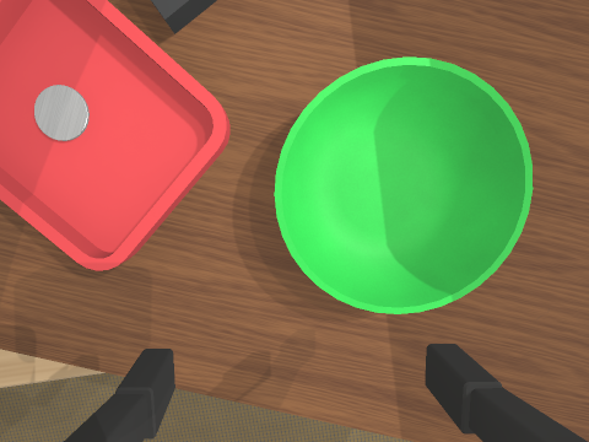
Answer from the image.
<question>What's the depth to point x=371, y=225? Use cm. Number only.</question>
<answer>17</answer>
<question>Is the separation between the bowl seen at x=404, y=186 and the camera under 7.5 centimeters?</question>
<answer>No</answer>
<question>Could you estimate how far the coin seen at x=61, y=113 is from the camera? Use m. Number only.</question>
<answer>0.15</answer>
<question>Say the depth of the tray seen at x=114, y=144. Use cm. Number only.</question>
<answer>16</answer>
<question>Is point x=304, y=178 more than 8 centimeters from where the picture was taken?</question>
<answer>Yes</answer>
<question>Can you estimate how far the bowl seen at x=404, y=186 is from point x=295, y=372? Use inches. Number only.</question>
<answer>4</answer>
